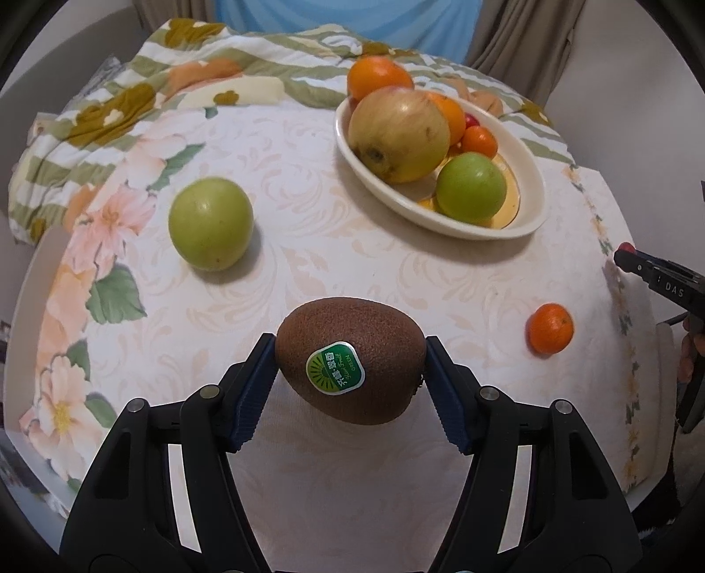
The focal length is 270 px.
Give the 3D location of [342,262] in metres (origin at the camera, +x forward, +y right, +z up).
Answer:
(0.173, -0.006, 0.016)

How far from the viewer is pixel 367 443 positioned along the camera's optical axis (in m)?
0.13

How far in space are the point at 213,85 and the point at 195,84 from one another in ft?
0.36

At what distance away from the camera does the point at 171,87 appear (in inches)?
19.78

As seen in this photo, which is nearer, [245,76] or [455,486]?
[455,486]

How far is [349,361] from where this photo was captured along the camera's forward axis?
91mm

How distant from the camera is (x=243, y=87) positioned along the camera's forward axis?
49.3 cm

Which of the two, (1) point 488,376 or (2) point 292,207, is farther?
(2) point 292,207

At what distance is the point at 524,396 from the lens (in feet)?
0.49

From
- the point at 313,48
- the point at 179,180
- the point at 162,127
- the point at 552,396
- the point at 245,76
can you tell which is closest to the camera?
the point at 552,396

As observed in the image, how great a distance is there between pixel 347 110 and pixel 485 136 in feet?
0.42

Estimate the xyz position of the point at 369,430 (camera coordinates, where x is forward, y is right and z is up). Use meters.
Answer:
(0.135, 0.009, -0.080)

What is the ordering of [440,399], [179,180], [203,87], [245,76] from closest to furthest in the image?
[440,399] → [179,180] → [203,87] → [245,76]

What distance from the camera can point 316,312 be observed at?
4.18 inches

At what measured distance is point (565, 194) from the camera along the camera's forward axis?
24.7 cm

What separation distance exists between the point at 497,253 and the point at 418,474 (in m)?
0.17

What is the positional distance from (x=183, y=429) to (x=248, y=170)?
7.86 inches

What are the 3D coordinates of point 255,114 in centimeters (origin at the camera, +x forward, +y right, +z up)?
(23.4, -10.4, 18.2)

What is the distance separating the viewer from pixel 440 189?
6.95 inches

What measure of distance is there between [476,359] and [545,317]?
2.25 inches

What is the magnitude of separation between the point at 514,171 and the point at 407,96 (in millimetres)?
158

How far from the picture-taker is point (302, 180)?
7.81 inches

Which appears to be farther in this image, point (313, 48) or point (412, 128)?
point (313, 48)
